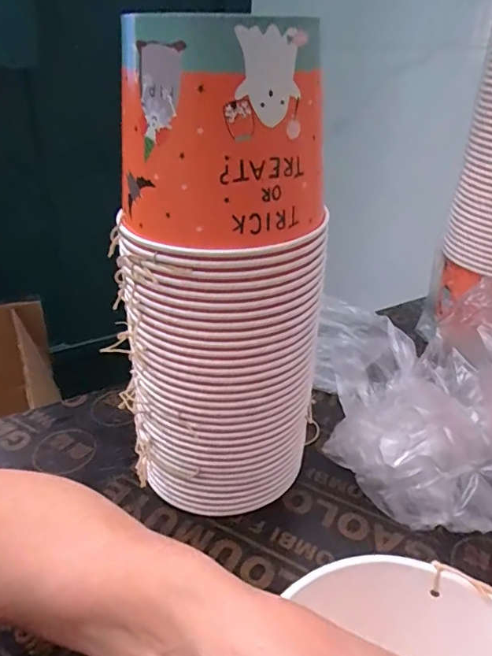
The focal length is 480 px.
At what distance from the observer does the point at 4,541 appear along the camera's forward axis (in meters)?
0.252

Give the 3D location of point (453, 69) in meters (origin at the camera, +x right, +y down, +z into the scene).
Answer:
(0.394, -0.489, 0.910)

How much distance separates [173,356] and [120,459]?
175 millimetres

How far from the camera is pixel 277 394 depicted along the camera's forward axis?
1.484 feet

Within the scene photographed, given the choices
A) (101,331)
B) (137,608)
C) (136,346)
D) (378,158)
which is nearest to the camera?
(137,608)

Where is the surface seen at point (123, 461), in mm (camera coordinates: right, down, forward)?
(-126, 137, 500)

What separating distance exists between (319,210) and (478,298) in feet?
0.835

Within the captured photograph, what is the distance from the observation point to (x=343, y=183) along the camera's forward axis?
3.668 feet

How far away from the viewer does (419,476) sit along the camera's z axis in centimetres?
40.8

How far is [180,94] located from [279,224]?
101 mm

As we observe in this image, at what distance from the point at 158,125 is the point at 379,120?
0.831 meters

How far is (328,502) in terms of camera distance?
46.5 cm

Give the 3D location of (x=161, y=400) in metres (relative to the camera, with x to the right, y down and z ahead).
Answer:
(-0.072, 0.062, 0.413)

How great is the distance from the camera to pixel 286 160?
0.308 m

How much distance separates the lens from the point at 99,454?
51.1 cm

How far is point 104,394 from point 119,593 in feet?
1.297

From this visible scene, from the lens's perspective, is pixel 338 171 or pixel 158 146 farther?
pixel 338 171

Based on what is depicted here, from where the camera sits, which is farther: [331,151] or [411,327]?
[331,151]

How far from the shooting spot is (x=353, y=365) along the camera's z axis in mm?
604

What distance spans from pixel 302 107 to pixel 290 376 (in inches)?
9.35

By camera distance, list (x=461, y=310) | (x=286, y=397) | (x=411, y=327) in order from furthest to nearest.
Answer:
(x=411, y=327)
(x=461, y=310)
(x=286, y=397)

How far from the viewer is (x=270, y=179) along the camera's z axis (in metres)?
0.306

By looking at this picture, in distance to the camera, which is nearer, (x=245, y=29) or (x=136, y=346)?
(x=245, y=29)
